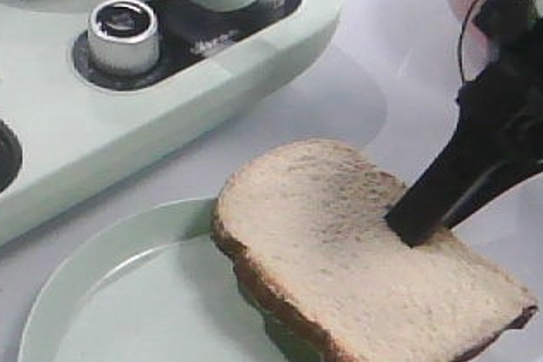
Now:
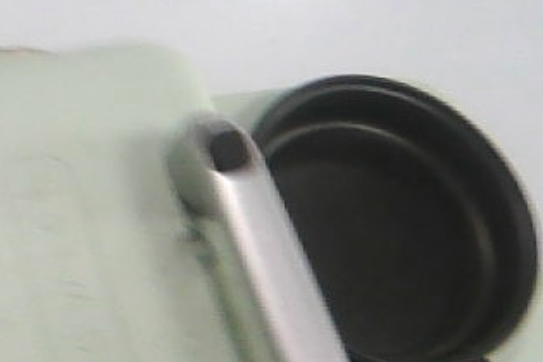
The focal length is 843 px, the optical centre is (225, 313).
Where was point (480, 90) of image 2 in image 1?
out of view
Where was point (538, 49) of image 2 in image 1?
out of view
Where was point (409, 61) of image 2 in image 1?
out of view
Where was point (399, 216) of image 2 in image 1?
out of view
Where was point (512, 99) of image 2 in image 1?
out of view
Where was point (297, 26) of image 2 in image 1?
out of view
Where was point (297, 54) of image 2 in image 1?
out of view
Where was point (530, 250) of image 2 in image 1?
out of view
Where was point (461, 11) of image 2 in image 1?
out of view
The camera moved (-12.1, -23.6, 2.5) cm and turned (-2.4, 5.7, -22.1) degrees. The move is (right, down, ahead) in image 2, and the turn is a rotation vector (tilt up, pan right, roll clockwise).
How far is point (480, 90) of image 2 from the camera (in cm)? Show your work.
In image 1: out of view, so can't triangulate
Depth ~ 61.1 cm
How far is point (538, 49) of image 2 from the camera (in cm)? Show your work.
In image 1: out of view, so can't triangulate
Depth ~ 65.5 cm
